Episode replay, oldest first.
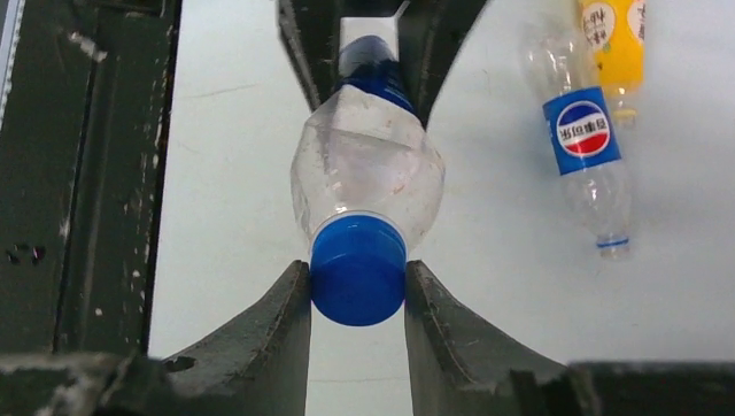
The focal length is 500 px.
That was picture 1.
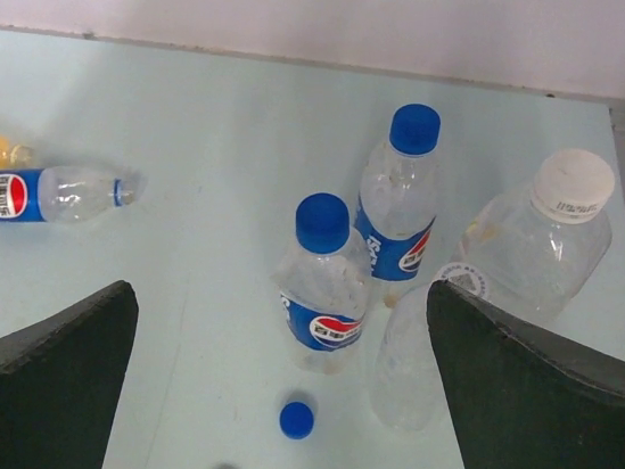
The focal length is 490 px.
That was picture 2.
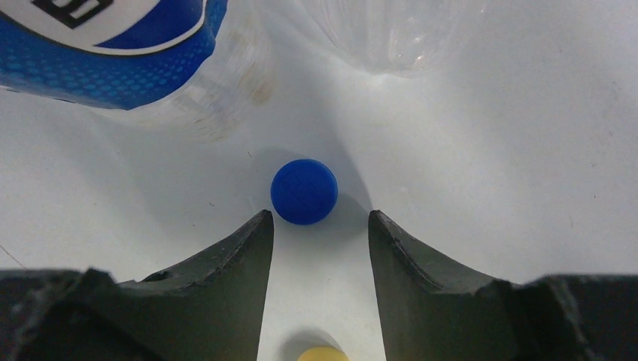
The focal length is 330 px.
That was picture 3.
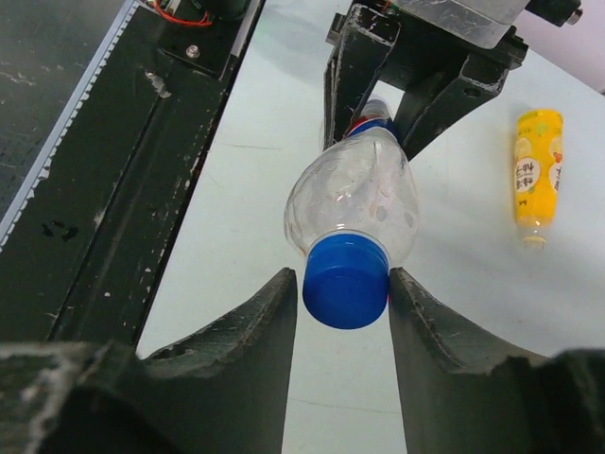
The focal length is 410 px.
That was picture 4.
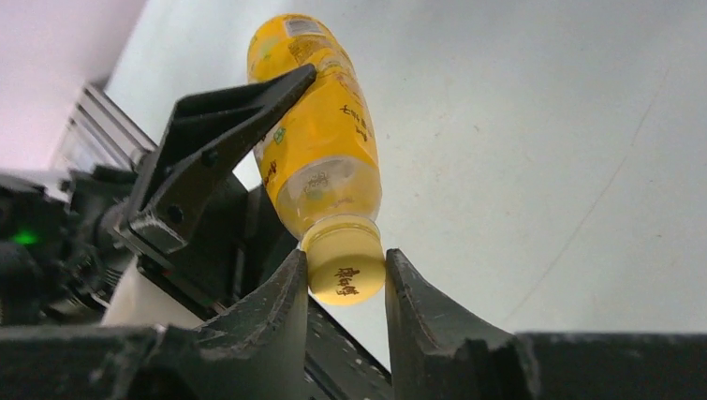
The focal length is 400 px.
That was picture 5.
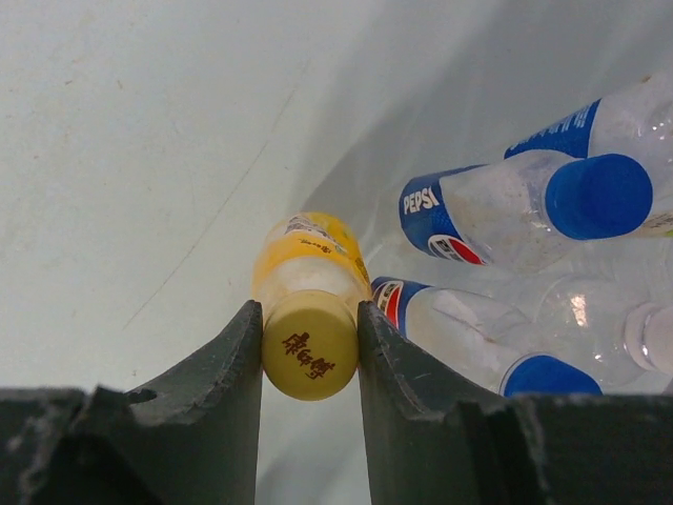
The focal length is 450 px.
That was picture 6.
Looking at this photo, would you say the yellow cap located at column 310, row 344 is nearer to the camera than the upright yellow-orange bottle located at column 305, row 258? Yep.
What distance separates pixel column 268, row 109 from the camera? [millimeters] 367
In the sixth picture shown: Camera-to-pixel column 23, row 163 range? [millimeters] 330
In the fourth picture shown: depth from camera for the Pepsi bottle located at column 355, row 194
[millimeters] 165
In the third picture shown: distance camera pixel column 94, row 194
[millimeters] 163
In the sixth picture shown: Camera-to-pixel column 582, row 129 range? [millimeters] 268
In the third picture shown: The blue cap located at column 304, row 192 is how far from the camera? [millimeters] 142
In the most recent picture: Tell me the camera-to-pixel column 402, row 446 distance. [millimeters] 67
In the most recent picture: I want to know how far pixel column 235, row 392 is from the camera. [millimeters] 90
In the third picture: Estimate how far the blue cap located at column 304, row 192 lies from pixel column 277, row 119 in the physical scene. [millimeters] 39
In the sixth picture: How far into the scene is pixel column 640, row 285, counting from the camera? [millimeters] 253
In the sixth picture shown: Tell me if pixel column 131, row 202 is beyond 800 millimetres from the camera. Nope.
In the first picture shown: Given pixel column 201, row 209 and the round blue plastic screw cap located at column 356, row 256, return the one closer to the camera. round blue plastic screw cap located at column 356, row 256
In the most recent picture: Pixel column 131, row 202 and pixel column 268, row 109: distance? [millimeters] 132
